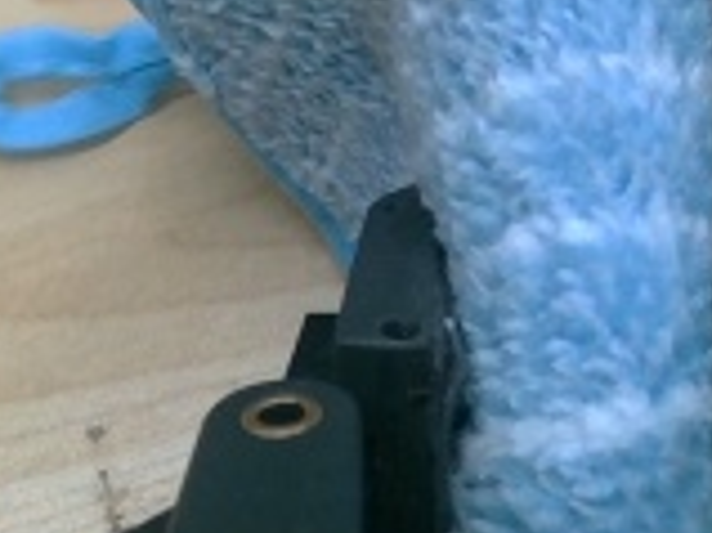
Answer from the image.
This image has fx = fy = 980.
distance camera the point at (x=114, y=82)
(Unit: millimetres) 169 millimetres
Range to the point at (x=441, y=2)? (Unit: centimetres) 8.3 centimetres
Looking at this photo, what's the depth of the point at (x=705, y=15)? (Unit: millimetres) 85 millimetres
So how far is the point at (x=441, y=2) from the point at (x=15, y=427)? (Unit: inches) 3.8 inches
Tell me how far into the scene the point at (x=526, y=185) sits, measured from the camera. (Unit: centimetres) 8.1 centimetres
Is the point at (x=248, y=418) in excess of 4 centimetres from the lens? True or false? true
